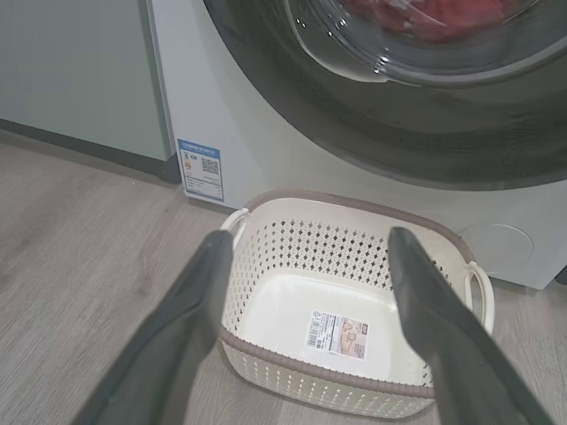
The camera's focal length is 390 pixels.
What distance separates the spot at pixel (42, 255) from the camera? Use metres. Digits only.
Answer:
0.665
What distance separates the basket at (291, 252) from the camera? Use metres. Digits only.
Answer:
0.619
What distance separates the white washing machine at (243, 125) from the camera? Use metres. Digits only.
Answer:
0.569
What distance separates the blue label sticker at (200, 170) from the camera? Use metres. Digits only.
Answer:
0.663
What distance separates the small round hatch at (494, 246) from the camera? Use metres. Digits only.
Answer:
0.572
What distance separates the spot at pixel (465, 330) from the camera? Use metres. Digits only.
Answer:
0.065
